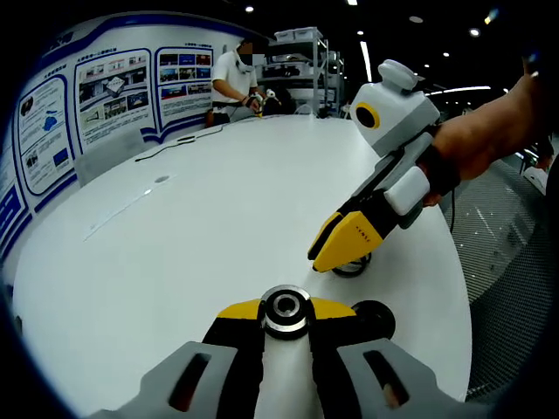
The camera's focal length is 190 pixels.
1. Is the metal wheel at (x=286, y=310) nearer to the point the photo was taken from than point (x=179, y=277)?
Yes.
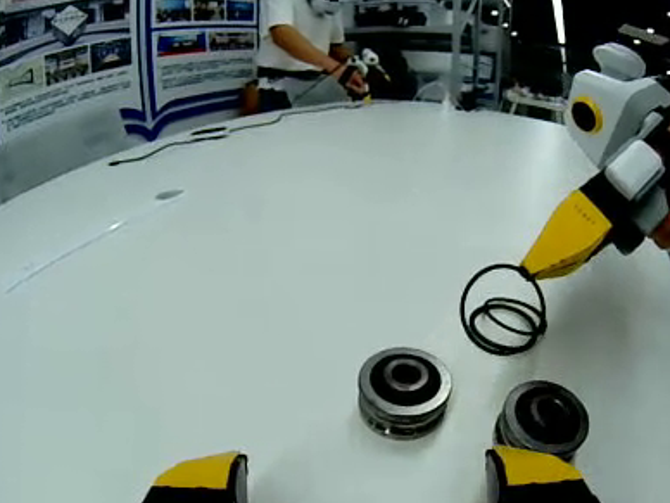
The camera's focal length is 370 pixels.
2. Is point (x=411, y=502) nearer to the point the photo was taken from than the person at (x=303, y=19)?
Yes.
